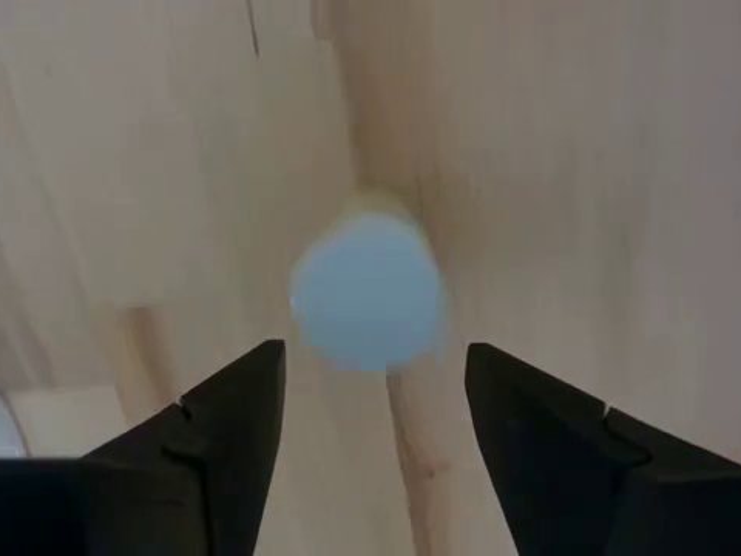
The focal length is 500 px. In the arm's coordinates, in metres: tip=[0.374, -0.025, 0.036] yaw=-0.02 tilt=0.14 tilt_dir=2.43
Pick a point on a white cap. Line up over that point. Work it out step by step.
White cap: pixel (368, 291)
Where the gripper would land: (390, 305)
Gap right in the picture ~ -0.003 m
Gap up in the picture ~ 0.021 m
Picture right, in the arm's axes = (cos(yaw), sin(yaw)) = (cos(-0.02), sin(-0.02)) = (1.000, -0.020)
Picture up, in the arm's axes = (-sin(yaw), cos(yaw)) = (0.020, 1.000)
Move = gap right * picture right + gap up * picture up = -0.003 * (1.000, -0.020) + 0.021 * (0.020, 1.000) = (-0.003, 0.021) m
Target = tip + move = (0.374, -0.025) + (-0.003, 0.021) = (0.371, -0.004) m
Length of the move = sqrt((-0.003)**2 + 0.021**2) = 0.021 m
Lined up before the move (within 0.02 m)? 0.021 >= 0.02, so no
